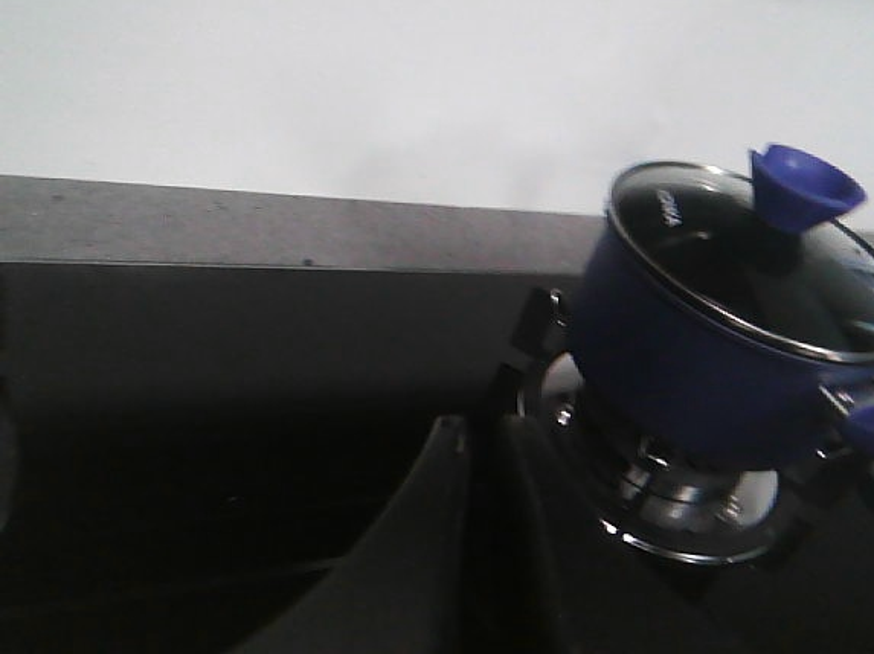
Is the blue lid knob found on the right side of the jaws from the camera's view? yes
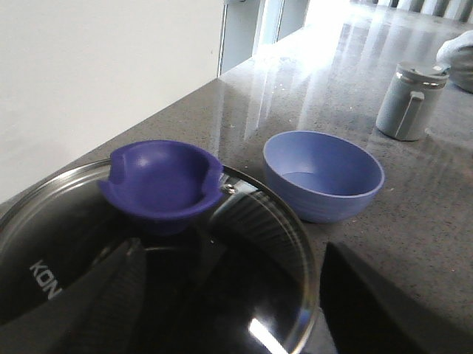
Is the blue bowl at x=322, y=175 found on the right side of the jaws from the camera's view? yes
